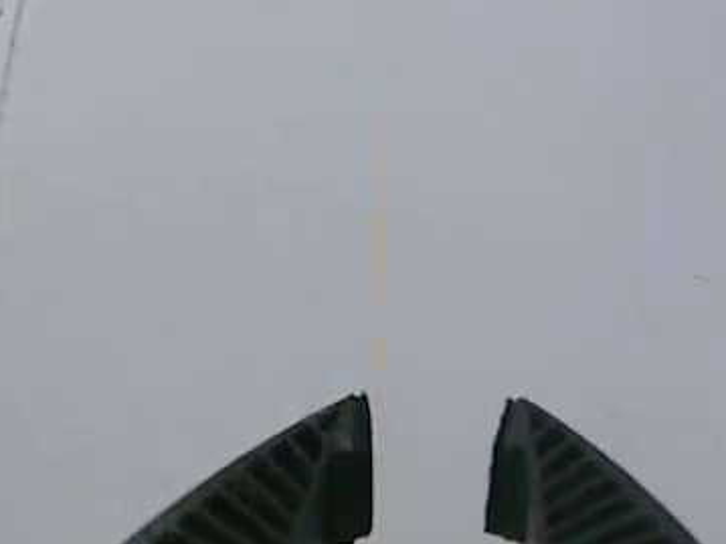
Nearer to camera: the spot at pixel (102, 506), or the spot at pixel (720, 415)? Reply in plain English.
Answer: The spot at pixel (720, 415), by the look of it.
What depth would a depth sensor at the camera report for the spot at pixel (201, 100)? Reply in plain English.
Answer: Looks like 39.3 centimetres.
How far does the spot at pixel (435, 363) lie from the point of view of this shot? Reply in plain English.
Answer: It's about 33.6 centimetres away.
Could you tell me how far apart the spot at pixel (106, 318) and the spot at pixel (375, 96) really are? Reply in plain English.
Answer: About 15.4 centimetres, straight-line.
